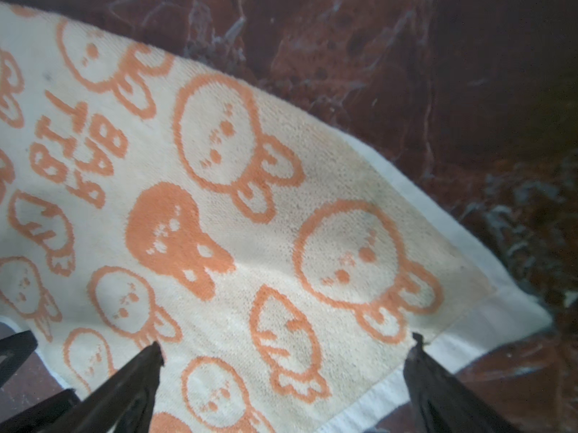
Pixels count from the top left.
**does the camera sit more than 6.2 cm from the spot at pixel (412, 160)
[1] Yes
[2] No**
1

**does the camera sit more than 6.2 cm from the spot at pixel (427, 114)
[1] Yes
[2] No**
1

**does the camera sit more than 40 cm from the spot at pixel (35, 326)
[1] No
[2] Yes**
1

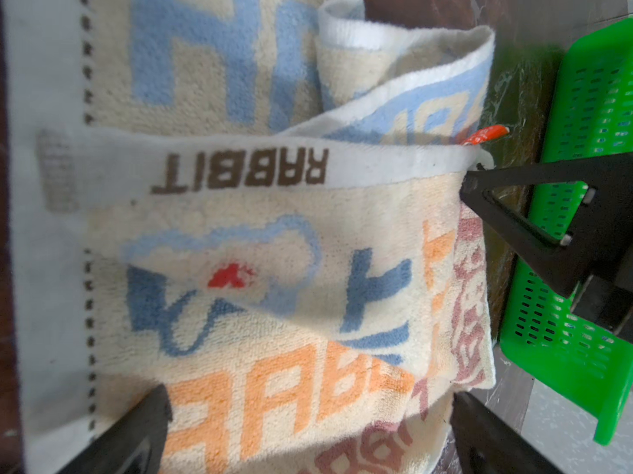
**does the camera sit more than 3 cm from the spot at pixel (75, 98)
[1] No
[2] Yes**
2

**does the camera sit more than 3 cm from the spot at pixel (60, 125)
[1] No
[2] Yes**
2

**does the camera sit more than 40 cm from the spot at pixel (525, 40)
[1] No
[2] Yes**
1

